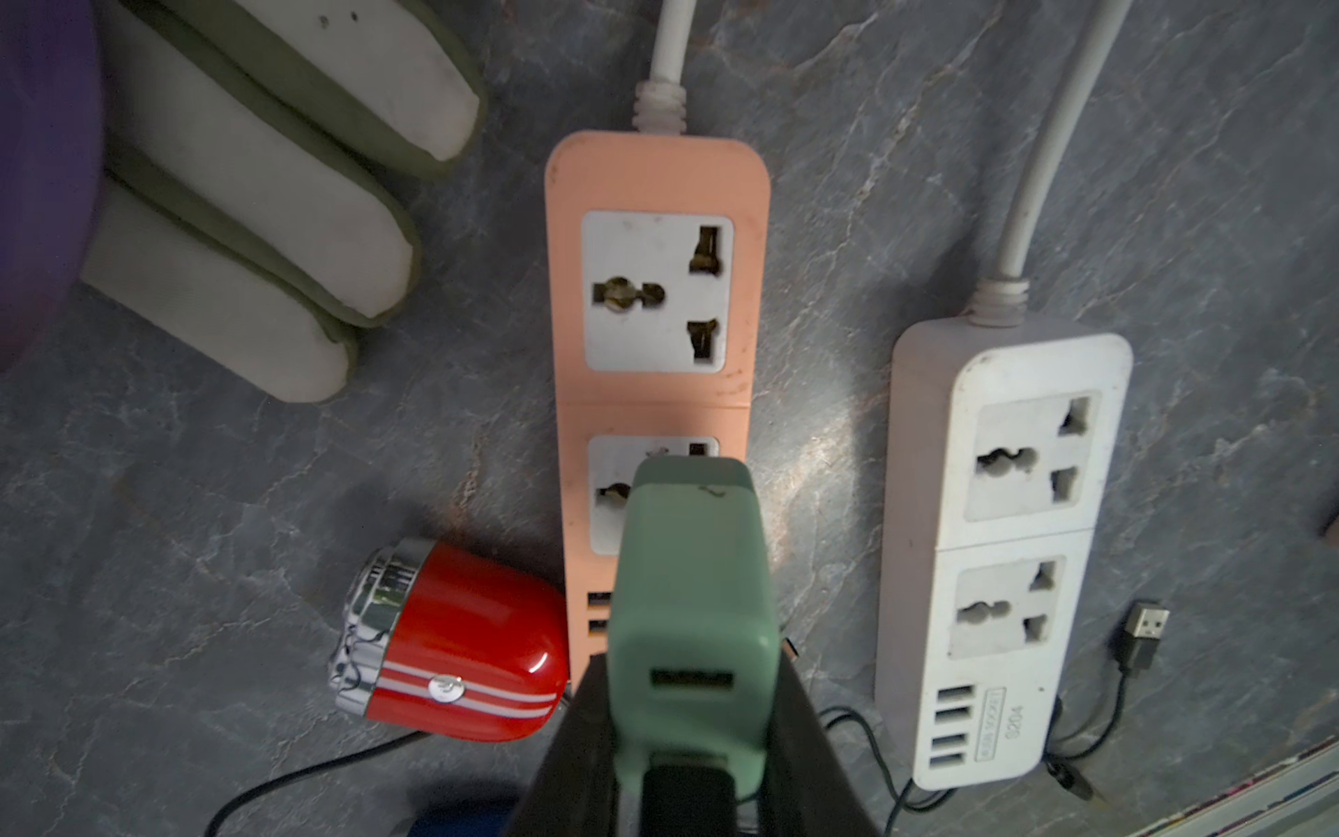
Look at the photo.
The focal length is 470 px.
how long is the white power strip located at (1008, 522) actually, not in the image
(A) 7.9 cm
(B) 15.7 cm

B

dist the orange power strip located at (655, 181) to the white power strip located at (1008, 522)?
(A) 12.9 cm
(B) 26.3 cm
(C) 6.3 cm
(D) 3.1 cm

A

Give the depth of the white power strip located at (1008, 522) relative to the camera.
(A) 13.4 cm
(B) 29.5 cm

A

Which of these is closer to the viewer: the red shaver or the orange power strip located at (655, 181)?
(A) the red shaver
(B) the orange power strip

B

